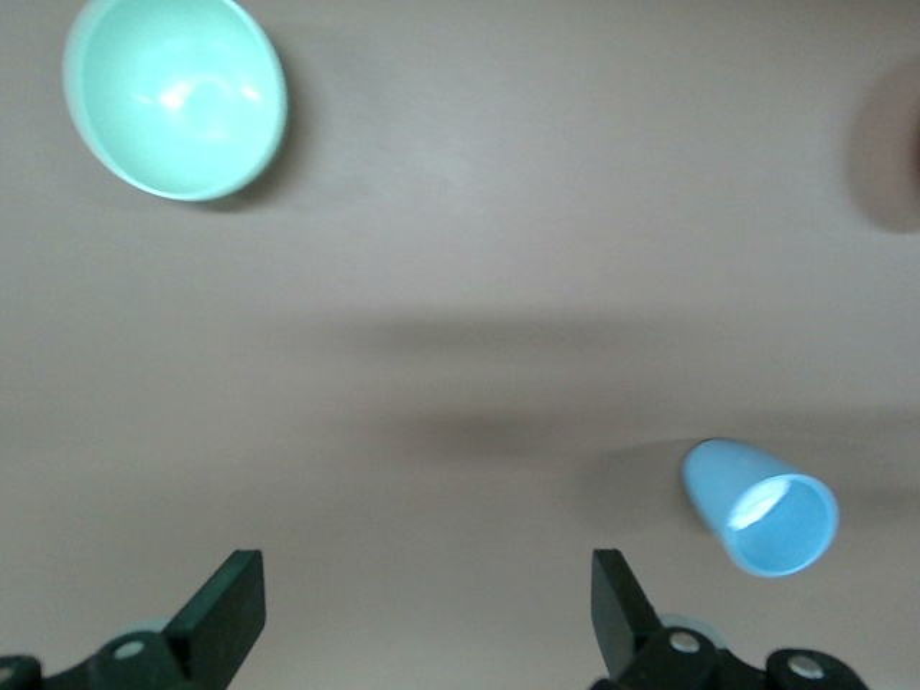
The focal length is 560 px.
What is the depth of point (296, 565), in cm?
50.0
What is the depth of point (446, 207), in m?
0.44
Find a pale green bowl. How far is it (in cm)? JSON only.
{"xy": [177, 94], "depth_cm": 39.8}
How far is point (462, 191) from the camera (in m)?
0.43
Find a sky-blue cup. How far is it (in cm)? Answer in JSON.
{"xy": [733, 473], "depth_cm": 40.8}
